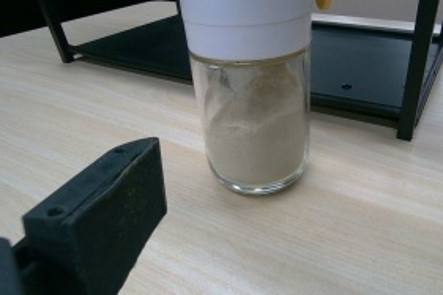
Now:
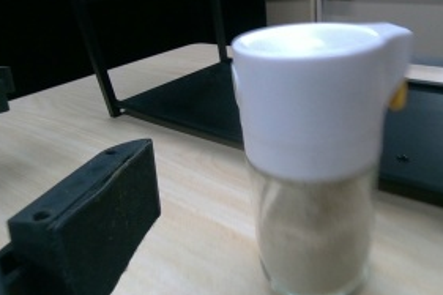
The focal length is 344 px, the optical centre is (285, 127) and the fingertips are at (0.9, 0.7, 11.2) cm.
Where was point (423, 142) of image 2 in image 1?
[364, 73]
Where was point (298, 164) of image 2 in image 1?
[234, 45]
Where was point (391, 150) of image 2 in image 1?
[337, 80]
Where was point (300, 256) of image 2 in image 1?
[242, 145]
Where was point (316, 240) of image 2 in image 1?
[255, 127]
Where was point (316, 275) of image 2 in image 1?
[256, 162]
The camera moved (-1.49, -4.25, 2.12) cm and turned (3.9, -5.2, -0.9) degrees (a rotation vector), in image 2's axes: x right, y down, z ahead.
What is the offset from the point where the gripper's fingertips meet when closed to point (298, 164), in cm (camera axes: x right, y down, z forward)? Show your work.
In image 1: (234, 45)
Lens distortion: small
With the camera's turn undone = (234, 45) rotated by (-3.9, 5.2, 0.9) degrees = (267, 69)
Parallax in y = 69 - 164 = -95 px
Pixels from centre = 69 - 127 = -58 px
Depth = (focal length * move down - pixels from centre * move ahead) / parallax = (344 * (-4.25) - (-58) * 2.12) / (-95) = (-1462 - (-122.96)) / (-95) = -1339.04 / (-95) = 14.1 cm
Right of the camera = (x - centre x) * depth / focal length = (298 - 285) * 14.1 / 344 = 0.5 cm
Down from the camera = (y - centre y) * depth / focal length = (164 - 127) * 14.1 / 344 = 1.5 cm
Offset = (right, down, depth) - fingertips = (0.5, 1.5, 14.1) - (0.9, 0.7, 11.2) = (-0.4, 0.8, 2.9) cm
Would closing now pinch that exact spot? no
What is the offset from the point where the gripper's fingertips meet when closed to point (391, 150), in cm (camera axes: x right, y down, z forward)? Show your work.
In image 1: (337, 80)
Lens distortion: small
With the camera's turn undone = (337, 80) rotated by (-3.9, 5.2, 0.9) degrees = (370, 104)
Parallax in y = 104 - 150 = -46 px
Pixels from centre = 104 - 127 = -23 px
Depth = (focal length * move down - pixels from centre * move ahead) / parallax = (344 * (-4.25) - (-23) * 2.12) / (-46) = (-1462 - (-48.76)) / (-46) = -1413.24 / (-46) = 30.7 cm
Right of the camera = (x - centre x) * depth / focal length = (391 - 285) * 30.7 / 344 = 9.5 cm
Down from the camera = (y - centre y) * depth / focal length = (150 - 127) * 30.7 / 344 = 2.1 cm
Offset = (right, down, depth) - fingertips = (9.5, 2.1, 30.7) - (0.9, 0.7, 11.2) = (8.6, 1.4, 19.5) cm
Would closing now pinch that exact spot? no
